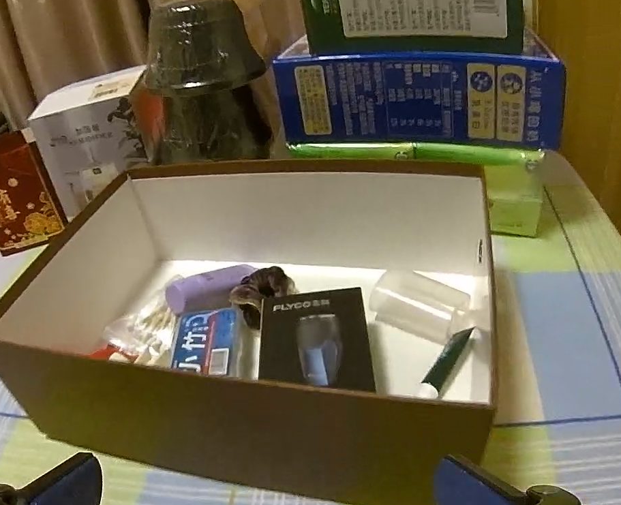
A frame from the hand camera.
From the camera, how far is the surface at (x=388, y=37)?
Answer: 438 mm
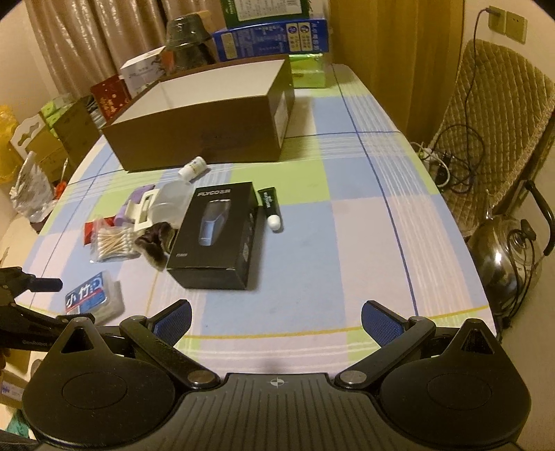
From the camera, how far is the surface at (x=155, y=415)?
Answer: 40 mm
